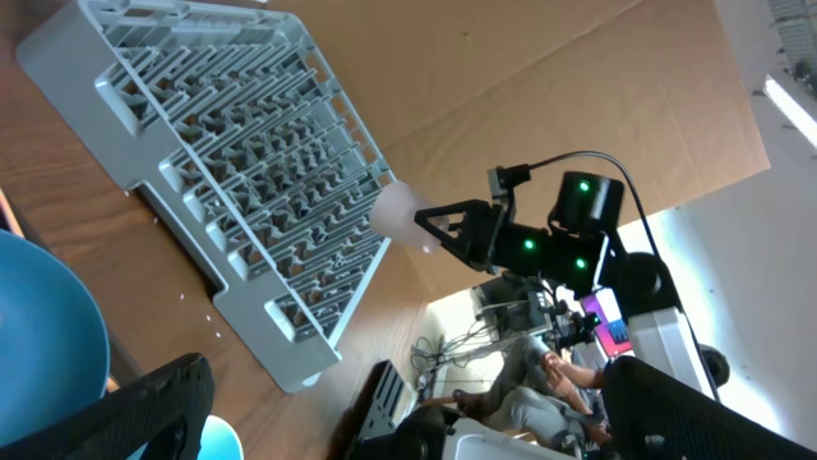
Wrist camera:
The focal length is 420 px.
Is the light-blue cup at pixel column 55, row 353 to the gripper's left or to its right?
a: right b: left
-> b
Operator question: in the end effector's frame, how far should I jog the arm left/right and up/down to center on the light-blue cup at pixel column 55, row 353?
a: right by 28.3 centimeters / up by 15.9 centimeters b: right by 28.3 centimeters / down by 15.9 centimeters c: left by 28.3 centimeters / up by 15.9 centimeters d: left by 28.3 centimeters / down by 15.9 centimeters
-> d
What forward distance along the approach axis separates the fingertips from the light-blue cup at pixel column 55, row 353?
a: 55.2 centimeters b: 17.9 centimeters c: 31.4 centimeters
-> b
